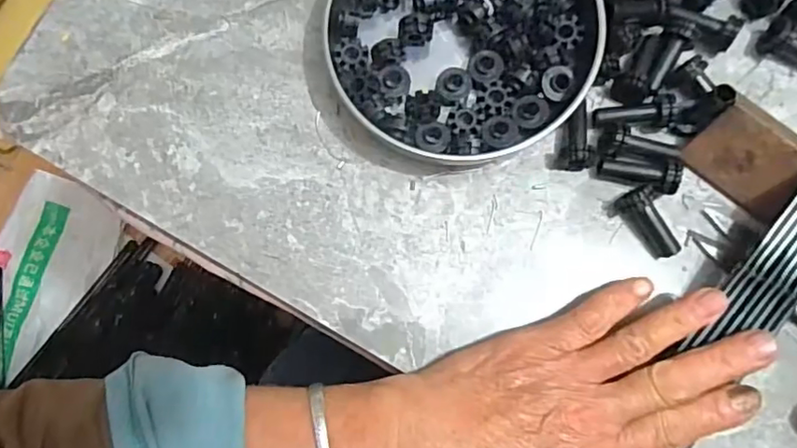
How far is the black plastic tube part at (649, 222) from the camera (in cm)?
30.0
